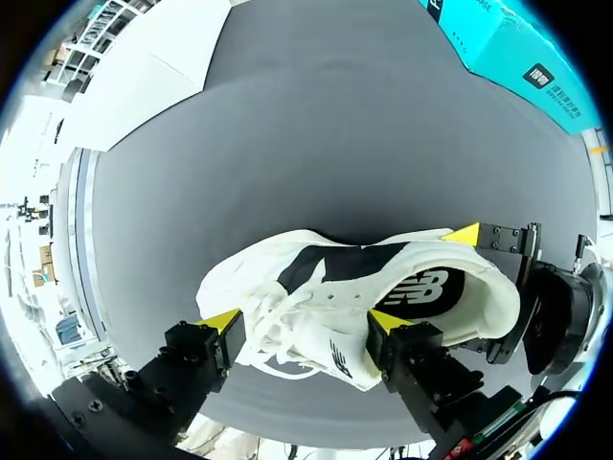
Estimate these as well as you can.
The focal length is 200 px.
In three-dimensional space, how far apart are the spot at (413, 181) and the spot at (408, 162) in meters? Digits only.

0.021

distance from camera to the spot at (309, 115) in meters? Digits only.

0.198

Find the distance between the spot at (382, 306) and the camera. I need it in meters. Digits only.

0.163

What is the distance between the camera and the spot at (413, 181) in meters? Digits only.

0.182

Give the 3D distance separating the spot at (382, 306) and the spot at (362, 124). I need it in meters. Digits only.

0.184

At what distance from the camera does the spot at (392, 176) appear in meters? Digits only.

0.186

